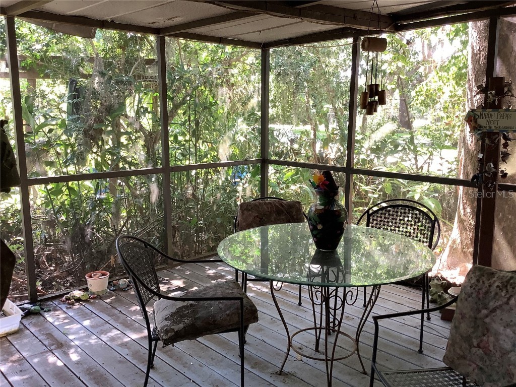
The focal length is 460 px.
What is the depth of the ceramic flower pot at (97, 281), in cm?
371.8
